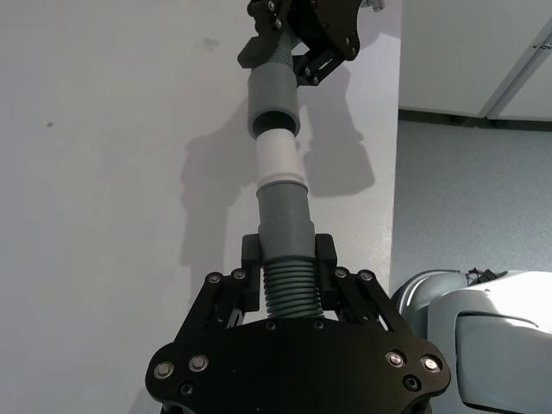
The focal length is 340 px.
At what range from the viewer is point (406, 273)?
984 mm

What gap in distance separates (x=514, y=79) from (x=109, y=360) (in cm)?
126.2

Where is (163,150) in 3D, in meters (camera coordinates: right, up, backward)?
(-0.098, 0.051, -0.297)

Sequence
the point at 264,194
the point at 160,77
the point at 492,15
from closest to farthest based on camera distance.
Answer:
1. the point at 264,194
2. the point at 160,77
3. the point at 492,15

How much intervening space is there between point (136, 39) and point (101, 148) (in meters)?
0.154

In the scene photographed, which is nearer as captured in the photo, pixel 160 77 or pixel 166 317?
pixel 166 317

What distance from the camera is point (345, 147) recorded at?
0.305 metres

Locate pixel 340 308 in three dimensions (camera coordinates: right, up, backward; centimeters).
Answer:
(2.9, -4.5, -15.2)

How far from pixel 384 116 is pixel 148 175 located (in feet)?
0.726

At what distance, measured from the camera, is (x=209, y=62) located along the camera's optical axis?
0.355m

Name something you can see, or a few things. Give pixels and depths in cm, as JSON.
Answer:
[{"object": "socket", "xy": [274, 103], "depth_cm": 19.3}]

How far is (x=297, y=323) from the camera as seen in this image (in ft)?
0.411

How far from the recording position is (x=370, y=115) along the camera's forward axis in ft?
1.058

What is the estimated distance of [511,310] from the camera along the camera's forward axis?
0.620 meters

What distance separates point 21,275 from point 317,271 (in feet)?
0.683

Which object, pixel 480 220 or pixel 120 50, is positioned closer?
pixel 120 50

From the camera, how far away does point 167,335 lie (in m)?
0.223

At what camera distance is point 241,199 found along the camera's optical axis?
0.916 feet
